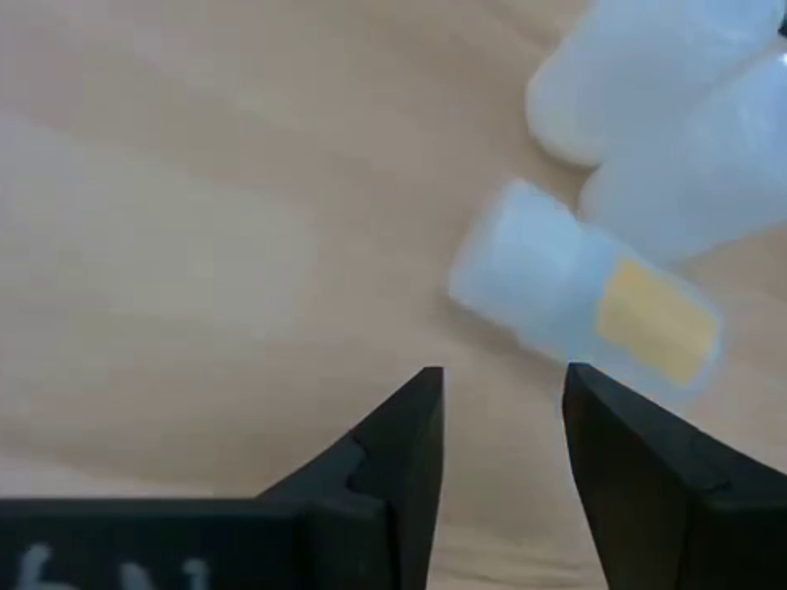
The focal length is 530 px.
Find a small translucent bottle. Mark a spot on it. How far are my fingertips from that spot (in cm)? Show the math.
Where the fingertips would meet: pixel (509, 388), depth ≈ 10.9 cm
Small translucent bottle: pixel (761, 158), depth ≈ 10.7 cm
Ahead = object depth − fingertip depth = 10.7 − 10.9 = -0.2 cm
Right of the fingertips ≈ 5.1 cm
Down from the fingertips ≈ -4.7 cm
Straight-line distance = √(ahead² + right² + down²) = √((-0.2)² + 5.1² + (-4.7)²) = 6.9 cm
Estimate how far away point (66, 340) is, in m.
0.10
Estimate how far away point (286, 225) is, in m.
0.12
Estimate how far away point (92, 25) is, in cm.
11.5
